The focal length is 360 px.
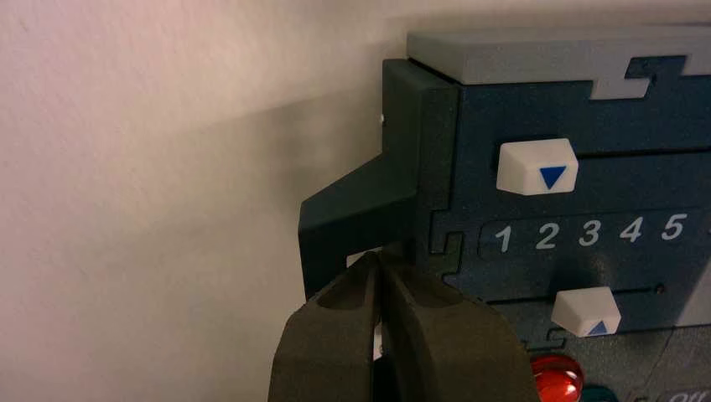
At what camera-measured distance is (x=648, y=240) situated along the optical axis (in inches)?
5.33
